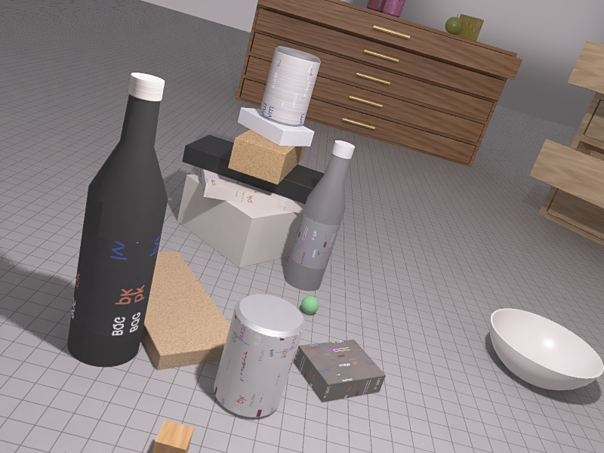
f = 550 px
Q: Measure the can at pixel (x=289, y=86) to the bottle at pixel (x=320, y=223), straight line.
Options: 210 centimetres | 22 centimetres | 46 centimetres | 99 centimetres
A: 22 centimetres
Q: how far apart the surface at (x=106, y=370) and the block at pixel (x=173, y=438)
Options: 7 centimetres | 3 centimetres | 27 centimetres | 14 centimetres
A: 14 centimetres
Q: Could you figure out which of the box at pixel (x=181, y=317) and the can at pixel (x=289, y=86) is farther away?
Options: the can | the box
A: the can
